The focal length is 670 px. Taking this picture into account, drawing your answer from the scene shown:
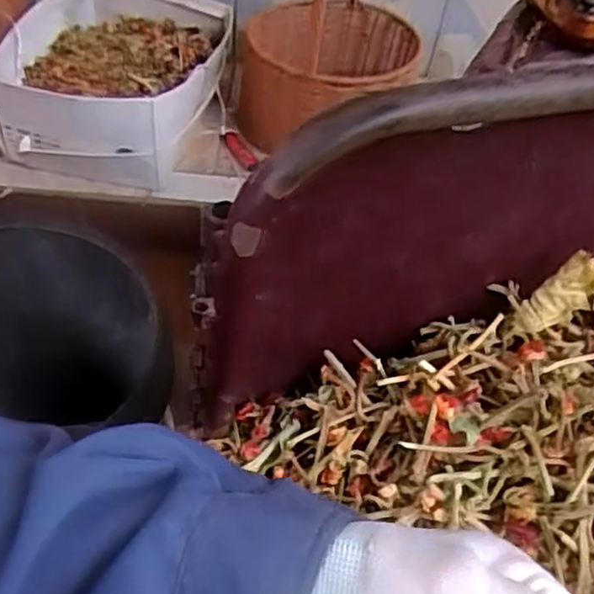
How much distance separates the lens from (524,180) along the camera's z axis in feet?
1.300

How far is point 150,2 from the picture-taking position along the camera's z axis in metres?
0.959

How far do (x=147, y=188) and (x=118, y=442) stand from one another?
1.933 ft

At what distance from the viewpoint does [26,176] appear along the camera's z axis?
2.724ft

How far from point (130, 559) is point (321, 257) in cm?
19.3

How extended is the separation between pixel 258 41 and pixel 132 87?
24.9cm

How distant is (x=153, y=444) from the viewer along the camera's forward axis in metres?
0.297

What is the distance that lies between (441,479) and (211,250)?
0.183 m

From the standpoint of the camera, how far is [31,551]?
26.2 centimetres

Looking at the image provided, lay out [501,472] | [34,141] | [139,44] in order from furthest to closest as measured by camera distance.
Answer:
[139,44], [34,141], [501,472]

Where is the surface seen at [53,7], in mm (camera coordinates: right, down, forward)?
(-311, -359, 893)

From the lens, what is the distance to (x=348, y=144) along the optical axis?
304mm

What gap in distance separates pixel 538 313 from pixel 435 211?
0.352 feet

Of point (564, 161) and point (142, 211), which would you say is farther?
point (142, 211)

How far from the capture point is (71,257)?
27.62 inches

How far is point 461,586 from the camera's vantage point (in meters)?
0.222

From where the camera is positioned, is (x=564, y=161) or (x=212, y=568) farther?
(x=564, y=161)

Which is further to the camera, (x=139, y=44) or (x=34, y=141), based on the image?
(x=139, y=44)

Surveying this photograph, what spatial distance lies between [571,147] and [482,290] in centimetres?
10.1

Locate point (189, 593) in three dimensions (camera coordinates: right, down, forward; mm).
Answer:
(-43, 118, 250)

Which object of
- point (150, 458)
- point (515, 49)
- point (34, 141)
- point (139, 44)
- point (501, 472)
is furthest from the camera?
point (139, 44)

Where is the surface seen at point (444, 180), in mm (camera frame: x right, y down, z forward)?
(74, -57, 368)

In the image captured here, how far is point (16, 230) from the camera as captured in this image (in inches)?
26.88
